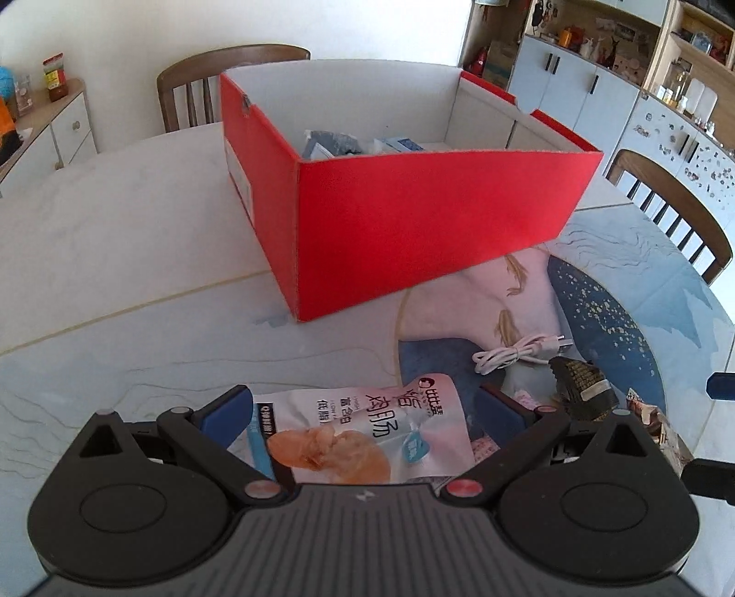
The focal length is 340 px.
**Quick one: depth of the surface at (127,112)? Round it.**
29 inches

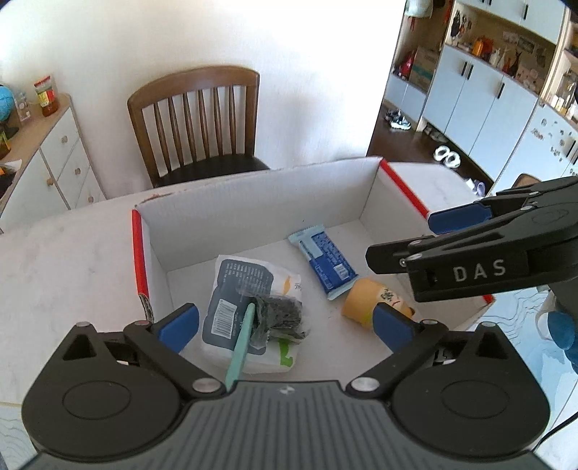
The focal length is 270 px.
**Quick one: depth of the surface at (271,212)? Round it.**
12 inches

